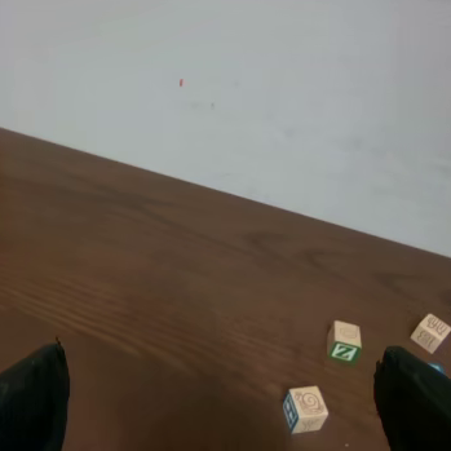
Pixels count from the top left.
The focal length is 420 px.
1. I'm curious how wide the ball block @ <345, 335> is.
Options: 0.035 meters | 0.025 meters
0.035 meters
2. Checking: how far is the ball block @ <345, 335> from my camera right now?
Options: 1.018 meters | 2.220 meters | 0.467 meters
0.467 meters
